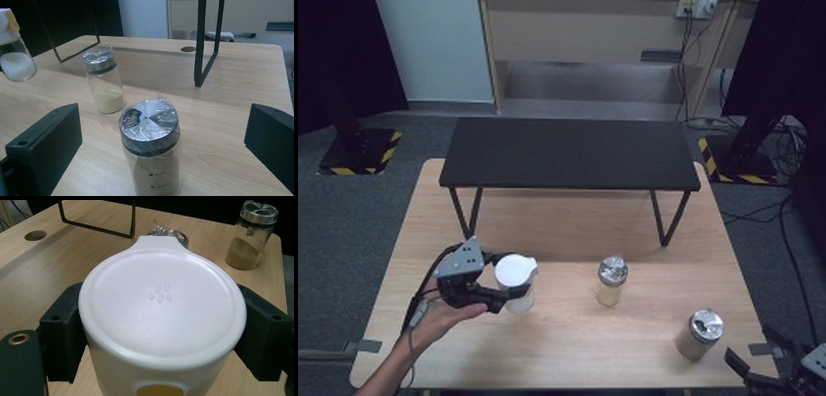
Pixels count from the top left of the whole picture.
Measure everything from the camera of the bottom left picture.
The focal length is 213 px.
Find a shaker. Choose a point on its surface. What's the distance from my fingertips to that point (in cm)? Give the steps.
Where the fingertips would meet: pixel (149, 297), depth ≈ 11.4 cm
Shaker: pixel (162, 307), depth ≈ 7.5 cm
Forward = object depth - fingertip depth = 7.5 - 11.4 = -3.9 cm
Right of the fingertips ≈ 0.1 cm
Down from the fingertips ≈ 0.1 cm
Distance = sqrt(forward^2 + right^2 + down^2) = sqrt((-3.9)^2 + 0.1^2 + 0.1^2) = 3.9 cm
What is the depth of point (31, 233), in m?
0.61
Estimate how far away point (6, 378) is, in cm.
5.1
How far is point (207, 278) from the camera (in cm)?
8.4
